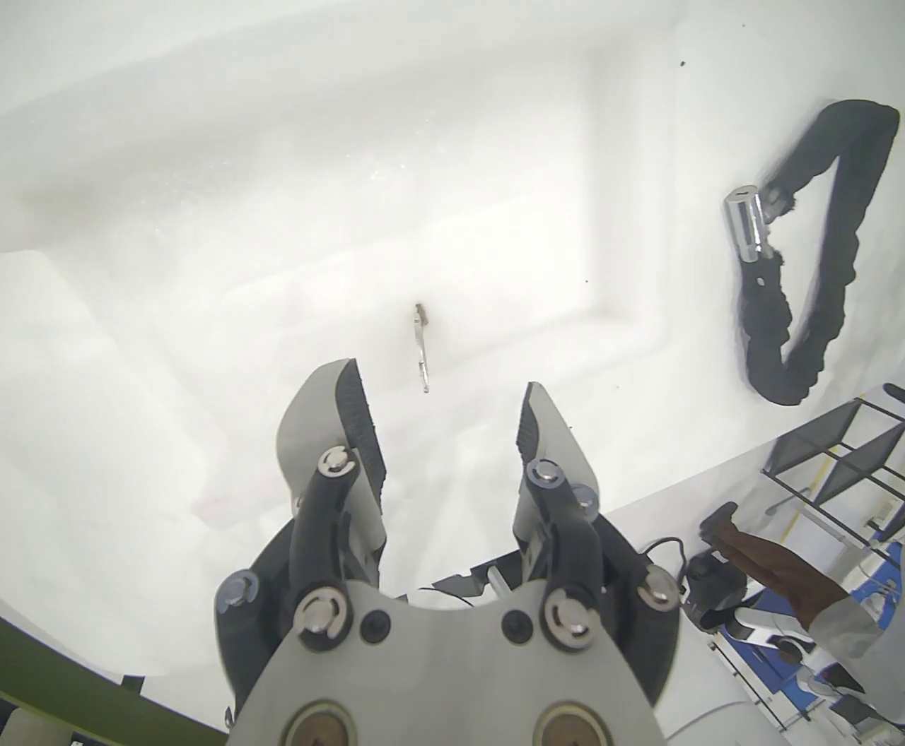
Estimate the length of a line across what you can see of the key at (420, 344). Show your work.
Actual size ~ 4.9 cm
Edges: (420, 303), (422, 386)
Size in pixels = sqrt((422 - 420)**2 + (386 - 303)**2) = 83 px
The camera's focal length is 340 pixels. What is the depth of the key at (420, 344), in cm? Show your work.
Distance from the camera = focal length * actual size / size in pixels = 340 * 4.9 / 83 = 20.1 cm
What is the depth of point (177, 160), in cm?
12.4
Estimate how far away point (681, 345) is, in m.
0.255
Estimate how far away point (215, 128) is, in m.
0.124
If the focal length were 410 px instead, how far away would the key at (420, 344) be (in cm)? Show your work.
Distance from the camera = focal length * actual size / size in pixels = 410 * 4.9 / 83 = 24.2 cm
